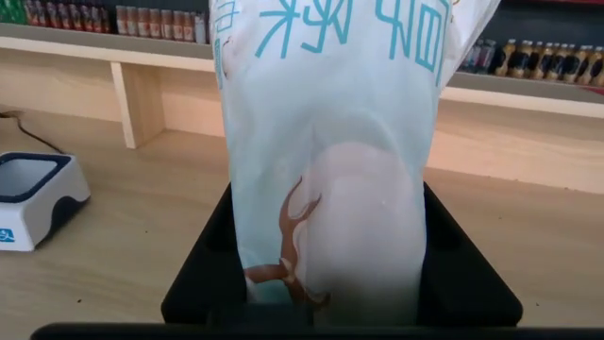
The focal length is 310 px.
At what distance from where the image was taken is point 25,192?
0.333 m

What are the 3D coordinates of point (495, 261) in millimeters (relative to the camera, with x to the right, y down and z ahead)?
(224, 101, 354)

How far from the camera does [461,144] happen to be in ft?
1.623

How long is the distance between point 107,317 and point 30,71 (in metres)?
0.588

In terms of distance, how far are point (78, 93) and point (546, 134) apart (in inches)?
32.29

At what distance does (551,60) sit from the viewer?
1.519 metres

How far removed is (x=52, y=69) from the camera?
0.582 meters

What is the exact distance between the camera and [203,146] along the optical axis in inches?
20.83

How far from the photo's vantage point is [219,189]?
0.427 meters

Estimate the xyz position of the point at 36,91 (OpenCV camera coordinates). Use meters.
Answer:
(-0.536, -0.167, 0.619)

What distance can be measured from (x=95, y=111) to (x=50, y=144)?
122 millimetres

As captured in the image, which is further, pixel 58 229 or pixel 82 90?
pixel 82 90

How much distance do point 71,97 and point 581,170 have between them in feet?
3.000

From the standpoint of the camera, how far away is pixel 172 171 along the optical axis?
457 mm

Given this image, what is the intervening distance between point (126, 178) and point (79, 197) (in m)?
0.062

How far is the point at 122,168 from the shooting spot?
45.6cm

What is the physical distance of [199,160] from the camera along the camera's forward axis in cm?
49.0

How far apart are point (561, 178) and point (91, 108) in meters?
0.851

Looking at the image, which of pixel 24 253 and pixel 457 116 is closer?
pixel 24 253

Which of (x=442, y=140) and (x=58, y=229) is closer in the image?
(x=58, y=229)

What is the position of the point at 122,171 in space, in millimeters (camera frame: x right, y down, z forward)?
(-261, -2, 449)
